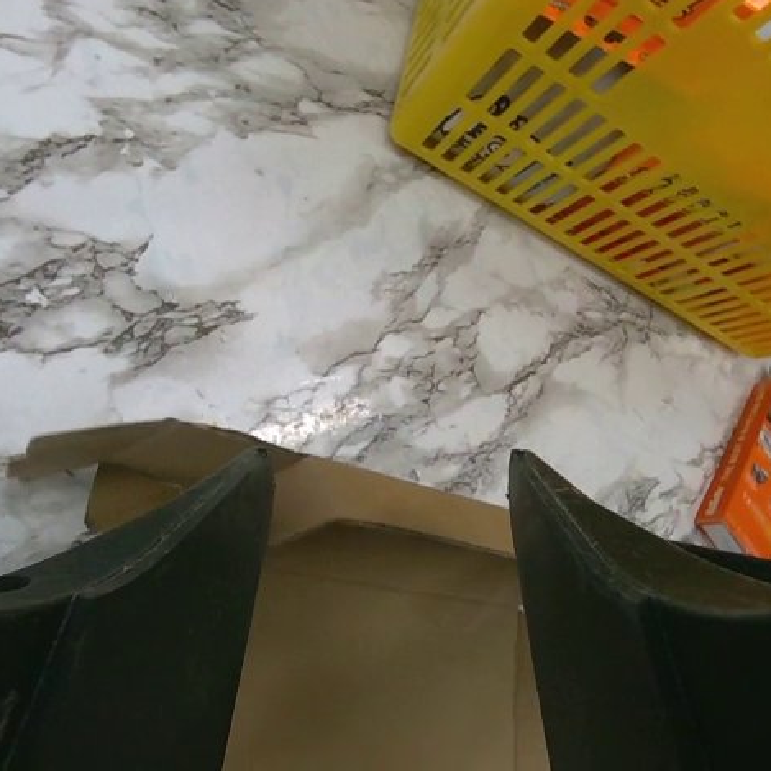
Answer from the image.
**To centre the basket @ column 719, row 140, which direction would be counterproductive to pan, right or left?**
Left.

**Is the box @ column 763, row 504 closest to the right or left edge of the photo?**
Right.

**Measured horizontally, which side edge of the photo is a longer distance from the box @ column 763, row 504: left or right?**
Left.

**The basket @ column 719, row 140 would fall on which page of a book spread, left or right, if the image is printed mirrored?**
Left.

